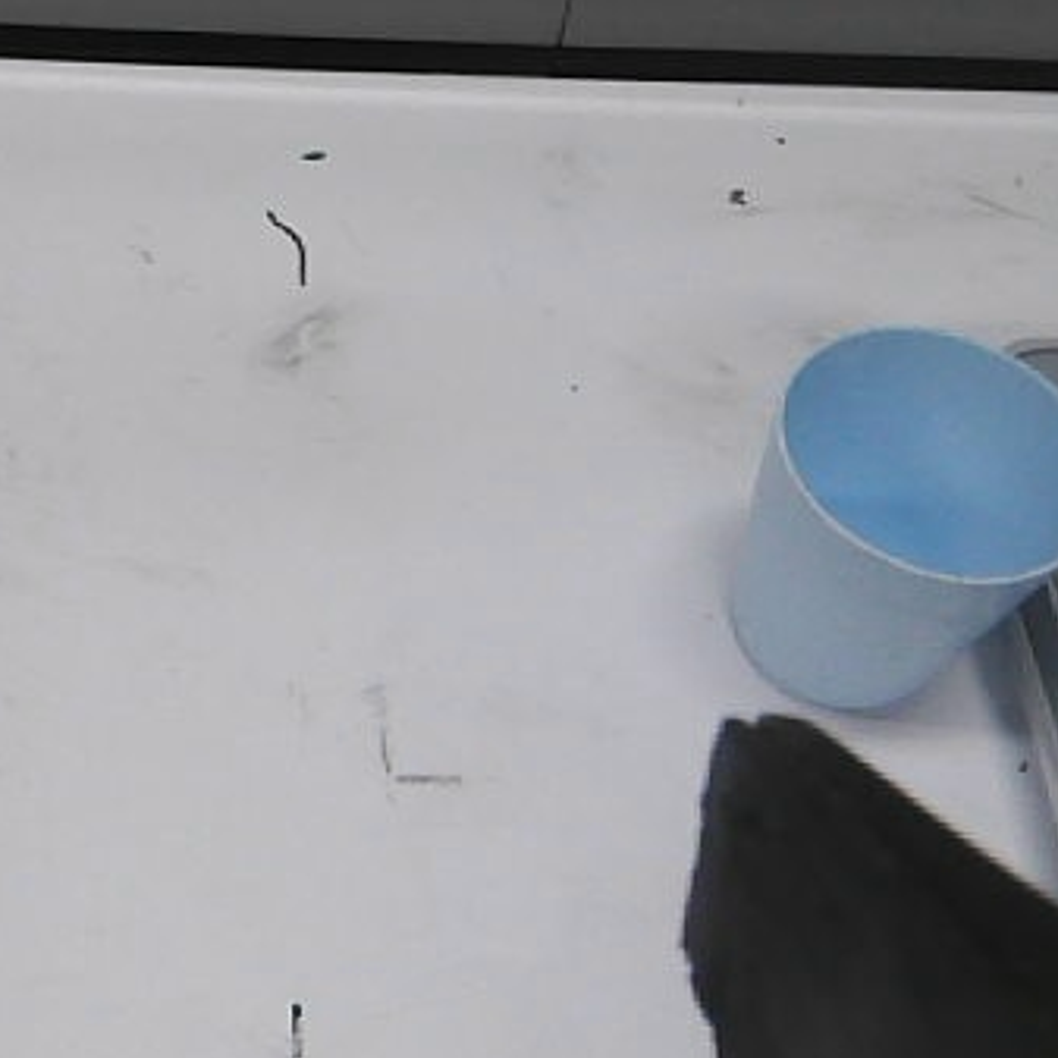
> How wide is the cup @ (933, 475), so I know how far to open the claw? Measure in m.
0.100
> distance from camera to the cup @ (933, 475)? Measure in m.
0.414
